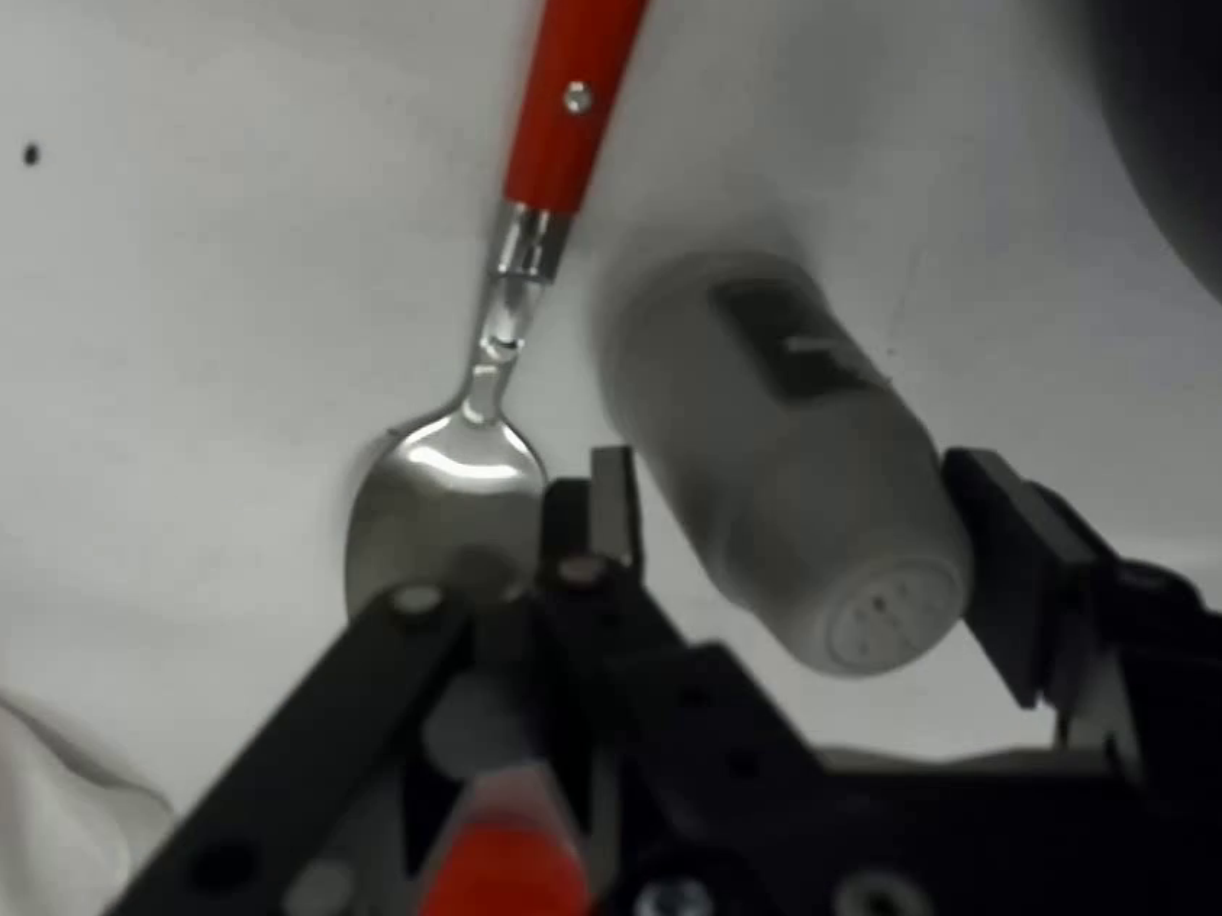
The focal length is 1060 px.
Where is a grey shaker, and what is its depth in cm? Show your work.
Location: (782, 452)
Edges: (679, 527), (896, 393)
Size in pixels = √((896 − 679)² + (527 − 393)²) = 255 px
Actual size ≈ 3.9 cm
Distance from the camera = focal length × actual size / size in pixels = 1060 × 3.9 / 255 = 16.2 cm
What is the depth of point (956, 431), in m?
0.223
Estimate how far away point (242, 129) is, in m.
0.169
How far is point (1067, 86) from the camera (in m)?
0.190
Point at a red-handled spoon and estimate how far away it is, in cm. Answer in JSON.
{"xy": [593, 44], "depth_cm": 16.3}
